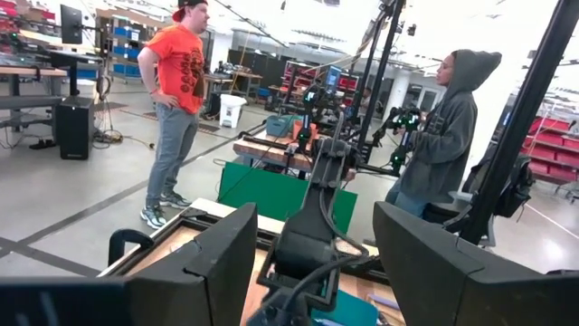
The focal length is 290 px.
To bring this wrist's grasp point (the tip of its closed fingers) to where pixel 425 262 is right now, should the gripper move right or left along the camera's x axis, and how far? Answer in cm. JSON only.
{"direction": "right", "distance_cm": 2.4}

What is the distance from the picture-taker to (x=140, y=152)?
3.796m

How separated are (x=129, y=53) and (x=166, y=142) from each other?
4.261m

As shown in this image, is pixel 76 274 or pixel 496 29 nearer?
pixel 76 274

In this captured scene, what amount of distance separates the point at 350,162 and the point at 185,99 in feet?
6.410

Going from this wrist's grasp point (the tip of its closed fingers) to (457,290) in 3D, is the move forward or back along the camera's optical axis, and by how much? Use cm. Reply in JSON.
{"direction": "back", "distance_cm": 4.8}

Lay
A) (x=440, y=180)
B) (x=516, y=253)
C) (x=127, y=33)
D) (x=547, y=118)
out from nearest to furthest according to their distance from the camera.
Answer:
(x=440, y=180) < (x=516, y=253) < (x=547, y=118) < (x=127, y=33)

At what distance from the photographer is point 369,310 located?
0.591 m

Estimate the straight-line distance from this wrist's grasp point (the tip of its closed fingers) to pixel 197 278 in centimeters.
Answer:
6.0

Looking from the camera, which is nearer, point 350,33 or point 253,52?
point 350,33

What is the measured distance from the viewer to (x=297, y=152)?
6.383 feet

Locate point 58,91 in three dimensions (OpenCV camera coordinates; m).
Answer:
(-2.796, -0.892, 3.475)

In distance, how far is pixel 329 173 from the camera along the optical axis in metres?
0.430

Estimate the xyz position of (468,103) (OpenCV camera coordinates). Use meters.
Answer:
(0.915, -0.319, 1.505)

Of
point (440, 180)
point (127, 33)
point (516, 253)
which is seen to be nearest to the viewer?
point (440, 180)

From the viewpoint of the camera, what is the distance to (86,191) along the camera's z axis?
2.602m

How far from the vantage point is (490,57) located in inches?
60.17

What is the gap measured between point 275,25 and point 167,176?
3.668 metres

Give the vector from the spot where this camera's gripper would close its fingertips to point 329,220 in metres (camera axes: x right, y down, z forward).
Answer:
(0.037, 0.049, 0.254)

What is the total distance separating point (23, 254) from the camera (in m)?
1.755

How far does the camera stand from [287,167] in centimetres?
187.4

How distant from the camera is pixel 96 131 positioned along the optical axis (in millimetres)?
3856

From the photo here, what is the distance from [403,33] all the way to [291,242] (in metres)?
4.963

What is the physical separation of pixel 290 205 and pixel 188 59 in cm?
128.1

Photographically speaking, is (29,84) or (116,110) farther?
(116,110)

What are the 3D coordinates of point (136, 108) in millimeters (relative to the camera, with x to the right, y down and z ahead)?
(-3007, -1107, 5640)

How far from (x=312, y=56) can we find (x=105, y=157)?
3.566 m
